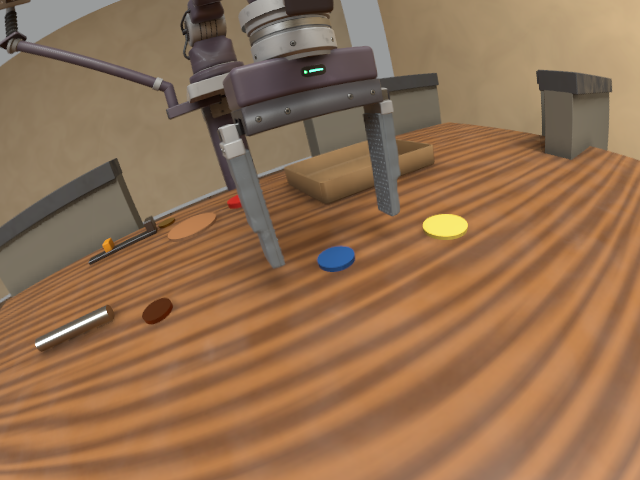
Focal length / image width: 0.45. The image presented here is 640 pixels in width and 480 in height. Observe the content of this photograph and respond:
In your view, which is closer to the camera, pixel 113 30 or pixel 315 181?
pixel 315 181

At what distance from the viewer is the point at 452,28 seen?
1.447 metres

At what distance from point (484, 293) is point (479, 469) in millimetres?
130

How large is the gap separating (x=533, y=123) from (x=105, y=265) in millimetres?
2004

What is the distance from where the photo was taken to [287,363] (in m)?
0.182

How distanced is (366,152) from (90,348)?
22.46 inches

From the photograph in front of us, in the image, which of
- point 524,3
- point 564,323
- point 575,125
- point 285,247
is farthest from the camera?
point 524,3

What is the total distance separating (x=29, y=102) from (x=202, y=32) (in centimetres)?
402.6

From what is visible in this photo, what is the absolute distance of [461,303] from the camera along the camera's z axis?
0.190 m

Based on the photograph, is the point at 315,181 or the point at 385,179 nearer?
the point at 385,179

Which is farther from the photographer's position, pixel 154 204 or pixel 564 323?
pixel 154 204

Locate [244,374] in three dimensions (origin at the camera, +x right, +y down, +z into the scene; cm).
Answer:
(-5.2, 9.2, 17.9)

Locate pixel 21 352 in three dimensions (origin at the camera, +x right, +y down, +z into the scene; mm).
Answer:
(-419, 158, 228)

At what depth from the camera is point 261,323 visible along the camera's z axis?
0.728 ft

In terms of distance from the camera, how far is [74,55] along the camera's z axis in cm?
38.1

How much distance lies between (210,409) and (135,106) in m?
3.897

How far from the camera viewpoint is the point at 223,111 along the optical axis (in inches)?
25.86

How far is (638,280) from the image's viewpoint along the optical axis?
0.136 m

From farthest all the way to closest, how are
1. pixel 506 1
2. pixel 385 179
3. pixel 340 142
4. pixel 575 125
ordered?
1. pixel 506 1
2. pixel 340 142
3. pixel 575 125
4. pixel 385 179

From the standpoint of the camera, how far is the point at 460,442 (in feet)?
0.354

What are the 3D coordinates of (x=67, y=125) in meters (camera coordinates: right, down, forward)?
(-3.171, -1.438, 2.464)

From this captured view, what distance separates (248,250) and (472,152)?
444 millimetres

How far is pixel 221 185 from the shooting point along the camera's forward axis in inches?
146.53
